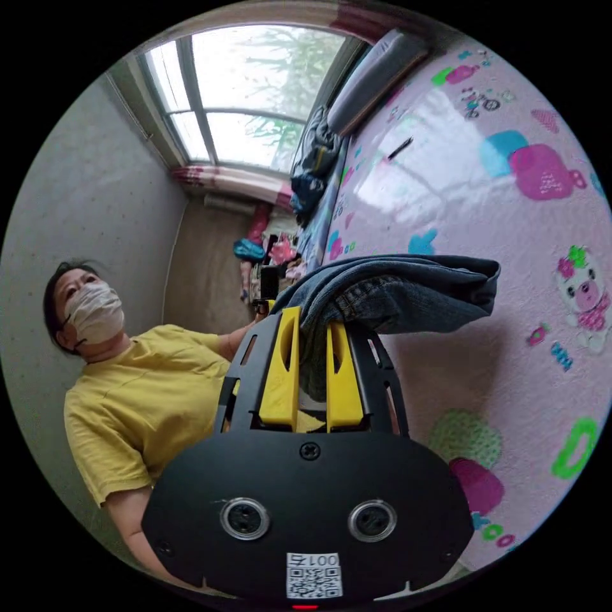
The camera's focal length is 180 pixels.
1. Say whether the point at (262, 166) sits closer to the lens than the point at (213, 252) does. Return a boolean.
true
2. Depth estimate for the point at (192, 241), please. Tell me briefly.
Somewhere near 3.17 m.
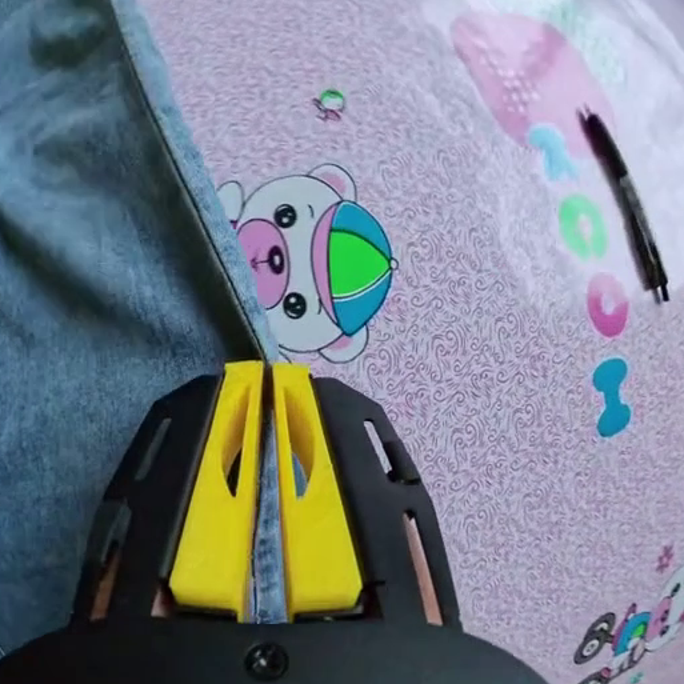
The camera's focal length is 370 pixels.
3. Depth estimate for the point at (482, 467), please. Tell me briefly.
Somewhere near 0.22 m.
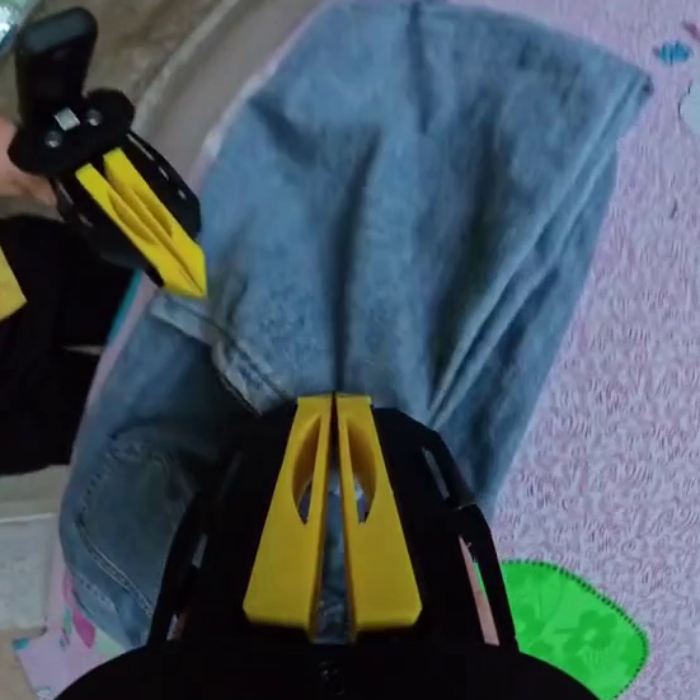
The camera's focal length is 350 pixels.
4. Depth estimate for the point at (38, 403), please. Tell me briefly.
Somewhere near 0.39 m.
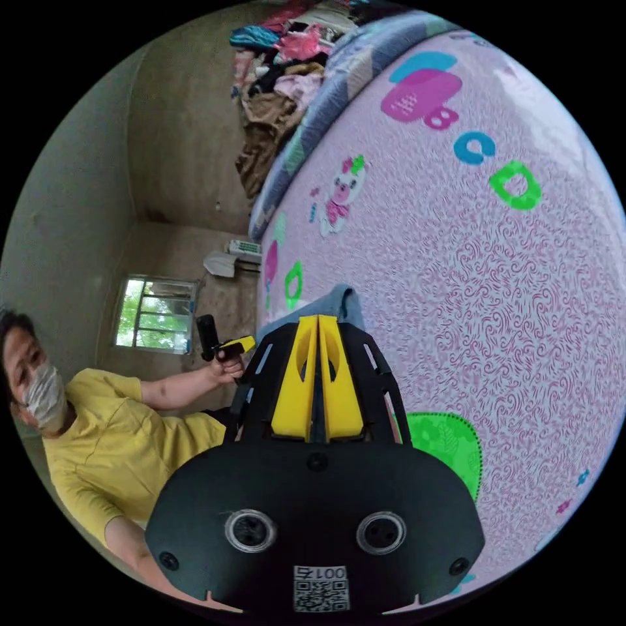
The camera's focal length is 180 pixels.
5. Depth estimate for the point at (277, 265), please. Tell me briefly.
Somewhere near 0.46 m.
